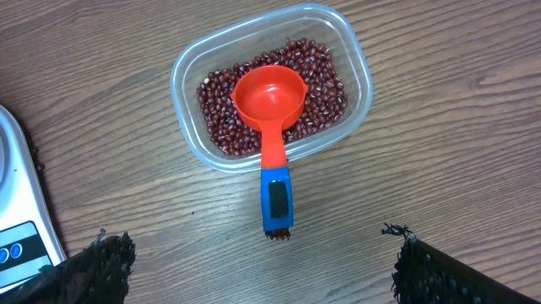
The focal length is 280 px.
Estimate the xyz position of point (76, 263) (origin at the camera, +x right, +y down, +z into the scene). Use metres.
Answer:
(-0.050, 0.029, 0.071)

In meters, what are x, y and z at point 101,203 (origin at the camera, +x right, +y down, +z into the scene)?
(-0.181, 0.058, 0.295)

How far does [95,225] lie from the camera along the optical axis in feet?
0.965

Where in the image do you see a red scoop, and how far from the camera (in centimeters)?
[270, 96], 26.6 centimeters

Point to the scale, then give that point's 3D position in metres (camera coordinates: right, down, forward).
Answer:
(20, 232), at (-0.250, 0.083, 0.274)

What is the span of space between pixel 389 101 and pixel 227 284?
10.24 inches

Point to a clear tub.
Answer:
(183, 76)

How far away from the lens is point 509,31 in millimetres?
295

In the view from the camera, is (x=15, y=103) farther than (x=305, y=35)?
Yes

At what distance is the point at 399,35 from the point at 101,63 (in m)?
0.330

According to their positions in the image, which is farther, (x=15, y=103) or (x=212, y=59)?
(x=15, y=103)

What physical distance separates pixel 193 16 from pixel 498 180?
0.374 m

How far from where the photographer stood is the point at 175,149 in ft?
0.972

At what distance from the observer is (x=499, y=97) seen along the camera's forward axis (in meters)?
0.292

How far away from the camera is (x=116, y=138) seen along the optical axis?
298mm

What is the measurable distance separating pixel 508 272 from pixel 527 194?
0.275 feet

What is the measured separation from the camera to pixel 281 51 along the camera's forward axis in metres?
0.267

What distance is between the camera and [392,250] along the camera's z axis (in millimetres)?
287

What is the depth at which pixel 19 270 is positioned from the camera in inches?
10.91

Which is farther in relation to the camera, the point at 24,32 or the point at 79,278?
the point at 24,32
